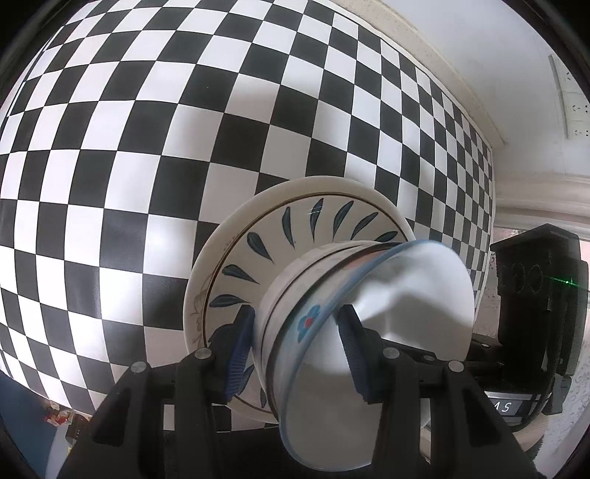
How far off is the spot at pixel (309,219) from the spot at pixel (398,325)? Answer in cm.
Somewhere around 10.2 centimeters.
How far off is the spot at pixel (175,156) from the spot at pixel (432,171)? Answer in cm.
Somewhere around 27.1 centimeters.
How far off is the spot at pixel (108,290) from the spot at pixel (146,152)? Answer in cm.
Somewhere around 9.7 centimeters.
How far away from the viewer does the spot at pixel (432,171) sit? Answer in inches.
About 9.1 inches from the camera.
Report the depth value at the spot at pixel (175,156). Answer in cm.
That's 12.4 centimeters.
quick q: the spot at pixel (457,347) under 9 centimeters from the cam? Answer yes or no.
no
